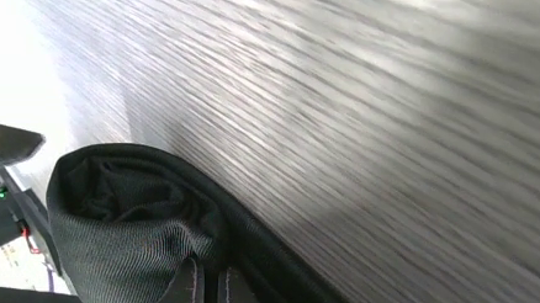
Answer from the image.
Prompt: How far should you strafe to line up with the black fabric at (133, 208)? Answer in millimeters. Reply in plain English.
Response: The arm's lateral step to align the jaws with the black fabric at (133, 208) is 25 millimeters to the left.

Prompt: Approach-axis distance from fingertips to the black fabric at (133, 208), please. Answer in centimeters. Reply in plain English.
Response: Moving straight along its axis, the tool tip reaches the level of the black fabric at (133, 208) after 1.1 centimeters.

